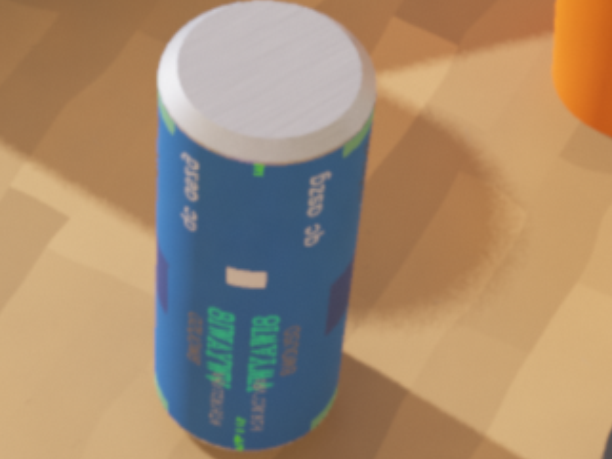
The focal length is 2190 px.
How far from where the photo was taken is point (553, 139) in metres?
0.70

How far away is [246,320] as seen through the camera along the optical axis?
567 millimetres

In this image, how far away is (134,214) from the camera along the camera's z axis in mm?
672

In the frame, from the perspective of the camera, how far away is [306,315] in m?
0.57

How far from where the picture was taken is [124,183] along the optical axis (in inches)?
26.75

